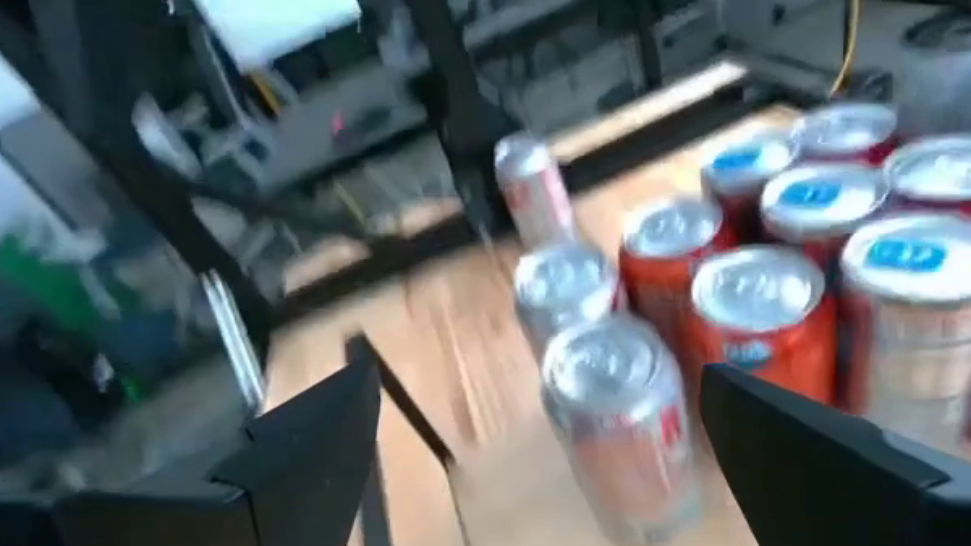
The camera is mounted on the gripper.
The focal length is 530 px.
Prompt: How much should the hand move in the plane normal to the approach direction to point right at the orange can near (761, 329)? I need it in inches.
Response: You'd move 3.8 in right and 1.4 in down.

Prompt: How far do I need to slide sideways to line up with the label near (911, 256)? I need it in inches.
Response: Should be 5.9 in right.

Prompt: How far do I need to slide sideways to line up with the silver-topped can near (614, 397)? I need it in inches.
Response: Should be 1.4 in right.

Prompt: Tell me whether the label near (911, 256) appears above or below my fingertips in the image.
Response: The label near (911, 256) appears above the fingertips in the image.

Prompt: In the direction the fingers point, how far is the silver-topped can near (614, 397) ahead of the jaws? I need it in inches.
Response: It's 3.8 in.

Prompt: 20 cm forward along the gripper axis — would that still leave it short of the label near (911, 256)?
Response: no

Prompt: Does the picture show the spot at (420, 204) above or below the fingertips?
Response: The spot at (420, 204) appears above the fingertips in the picture.

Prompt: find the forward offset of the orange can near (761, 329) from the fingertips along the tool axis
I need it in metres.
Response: 0.103 m forward.

